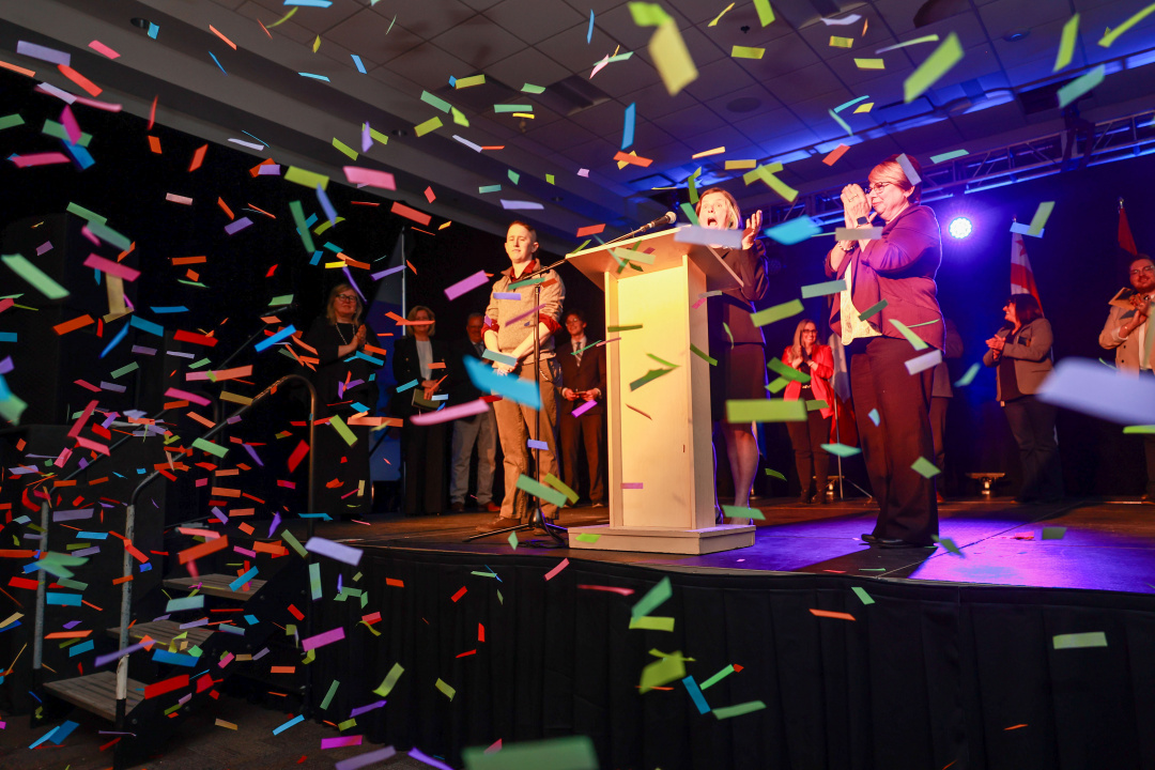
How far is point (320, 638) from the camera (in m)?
2.99
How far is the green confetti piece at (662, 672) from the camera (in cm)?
192.6
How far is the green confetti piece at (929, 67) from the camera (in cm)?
151.6
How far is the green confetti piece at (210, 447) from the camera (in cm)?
455.5
